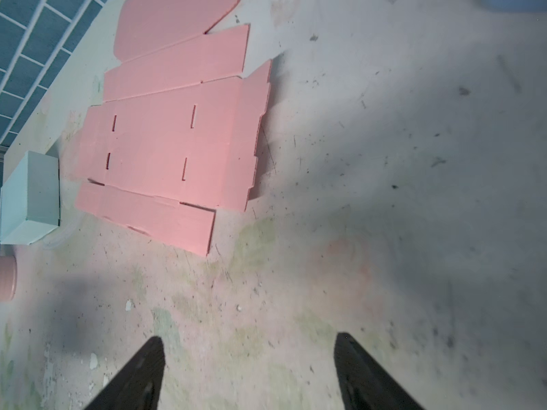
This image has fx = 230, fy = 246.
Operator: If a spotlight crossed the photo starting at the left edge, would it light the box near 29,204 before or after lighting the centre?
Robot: before
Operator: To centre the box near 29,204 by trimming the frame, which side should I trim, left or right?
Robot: right
